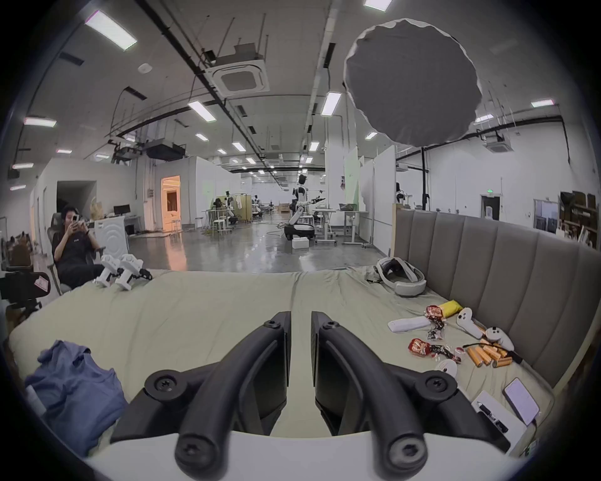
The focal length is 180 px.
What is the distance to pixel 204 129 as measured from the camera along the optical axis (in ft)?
18.03

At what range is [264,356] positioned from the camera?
66 mm

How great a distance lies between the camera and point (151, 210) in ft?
18.00

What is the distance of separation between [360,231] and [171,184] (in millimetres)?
7249

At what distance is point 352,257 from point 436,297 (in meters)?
2.34

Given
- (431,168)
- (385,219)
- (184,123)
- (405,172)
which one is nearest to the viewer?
(385,219)

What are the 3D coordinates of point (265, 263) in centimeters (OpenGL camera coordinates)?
(-54.0, -34.7, -273.5)

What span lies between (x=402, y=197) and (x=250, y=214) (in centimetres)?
528.1

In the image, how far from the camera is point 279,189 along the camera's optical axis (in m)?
6.88

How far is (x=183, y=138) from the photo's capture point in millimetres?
5299

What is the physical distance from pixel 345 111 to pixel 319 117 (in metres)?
1.00

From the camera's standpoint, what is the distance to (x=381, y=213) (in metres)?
2.93

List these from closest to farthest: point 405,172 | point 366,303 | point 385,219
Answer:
point 366,303 < point 385,219 < point 405,172

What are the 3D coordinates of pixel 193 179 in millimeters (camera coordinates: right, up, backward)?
(-4163, 2384, -5859)

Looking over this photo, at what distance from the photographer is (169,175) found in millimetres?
5635

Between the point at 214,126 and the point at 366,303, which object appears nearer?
the point at 366,303

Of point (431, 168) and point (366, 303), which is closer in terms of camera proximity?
point (366, 303)

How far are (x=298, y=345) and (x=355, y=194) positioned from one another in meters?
3.70

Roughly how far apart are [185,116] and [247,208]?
4.40m

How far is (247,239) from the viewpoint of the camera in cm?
439.6

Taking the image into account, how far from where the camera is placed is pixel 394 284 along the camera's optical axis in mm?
674

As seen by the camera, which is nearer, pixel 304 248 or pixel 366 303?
pixel 366 303

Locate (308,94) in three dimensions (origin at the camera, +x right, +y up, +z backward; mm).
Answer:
(269, 4943, -4687)
